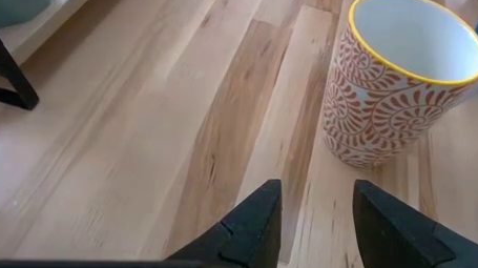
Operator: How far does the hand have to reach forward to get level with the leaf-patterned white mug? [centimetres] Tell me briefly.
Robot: Around 8.3 centimetres forward.
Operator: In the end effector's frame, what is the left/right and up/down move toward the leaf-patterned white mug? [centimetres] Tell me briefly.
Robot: Slide 5.0 centimetres to the right and 2.1 centimetres up.
